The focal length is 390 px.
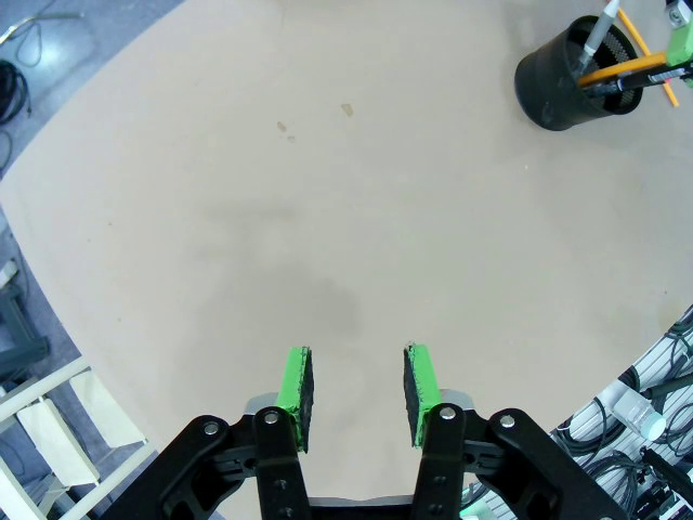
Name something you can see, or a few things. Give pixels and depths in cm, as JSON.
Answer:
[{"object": "pen holder", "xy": [560, 79], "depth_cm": 24.5}, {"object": "white-silver pen", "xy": [596, 33], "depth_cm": 21.0}]

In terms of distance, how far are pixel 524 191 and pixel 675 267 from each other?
24.0cm

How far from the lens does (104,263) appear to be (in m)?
0.337

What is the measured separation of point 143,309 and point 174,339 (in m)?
0.043

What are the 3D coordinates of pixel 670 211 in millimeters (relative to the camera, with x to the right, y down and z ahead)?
(376, -62, 340)

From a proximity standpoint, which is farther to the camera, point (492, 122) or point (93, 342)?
point (93, 342)

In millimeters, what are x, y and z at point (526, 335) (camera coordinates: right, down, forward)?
(180, 69, 358)

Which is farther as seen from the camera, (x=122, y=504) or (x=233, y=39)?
(x=233, y=39)

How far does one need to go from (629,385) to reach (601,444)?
114mm

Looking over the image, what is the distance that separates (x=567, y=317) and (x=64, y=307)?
1.734ft

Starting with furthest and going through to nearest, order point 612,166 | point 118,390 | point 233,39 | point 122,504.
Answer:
1. point 118,390
2. point 612,166
3. point 233,39
4. point 122,504

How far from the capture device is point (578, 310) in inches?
14.01

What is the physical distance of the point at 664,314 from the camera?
362 millimetres

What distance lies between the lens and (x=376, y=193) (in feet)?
1.092

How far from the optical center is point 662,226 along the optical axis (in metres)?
0.343

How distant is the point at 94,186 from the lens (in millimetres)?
324

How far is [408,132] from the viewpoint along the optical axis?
32.4 cm

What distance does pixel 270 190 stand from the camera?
0.330 meters
